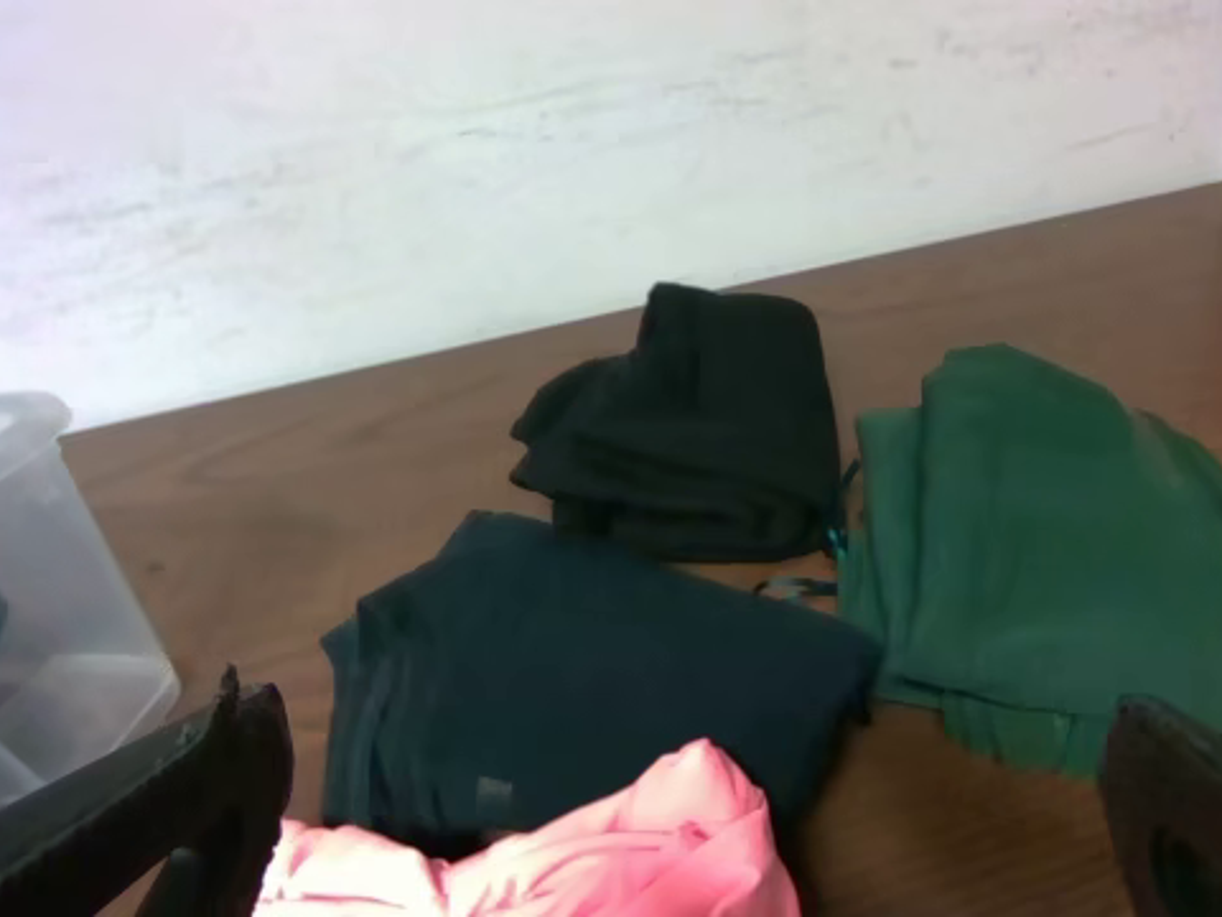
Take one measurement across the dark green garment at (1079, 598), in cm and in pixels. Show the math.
Real size ≈ 13.7 cm
Endpoints: (1076, 773), (1084, 381)
Apparent size = sqrt((1084 - 1076)^2 + (773 - 381)^2) = 392 px
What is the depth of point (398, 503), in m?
0.452
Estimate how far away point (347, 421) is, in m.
0.543
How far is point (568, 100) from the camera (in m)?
0.549
